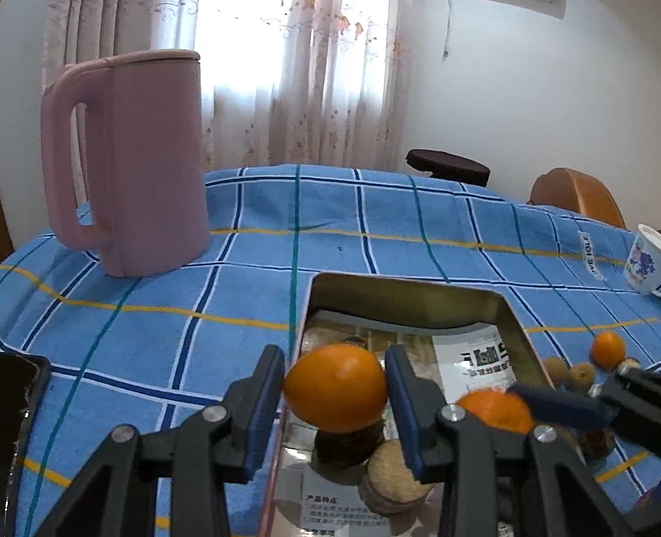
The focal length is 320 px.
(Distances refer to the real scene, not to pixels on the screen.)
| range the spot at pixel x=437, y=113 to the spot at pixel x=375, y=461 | 104.4 inches |
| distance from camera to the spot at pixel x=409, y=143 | 96.0 inches |
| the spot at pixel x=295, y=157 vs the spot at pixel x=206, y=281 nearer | the spot at pixel x=206, y=281 |
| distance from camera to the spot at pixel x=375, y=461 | 4.7 inches |
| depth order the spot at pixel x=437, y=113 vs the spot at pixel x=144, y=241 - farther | the spot at pixel x=437, y=113 |
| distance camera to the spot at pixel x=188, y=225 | 11.6 inches |
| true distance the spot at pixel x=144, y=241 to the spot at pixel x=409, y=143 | 100.2 inches |
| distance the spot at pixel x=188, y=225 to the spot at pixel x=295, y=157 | 45.6 inches |
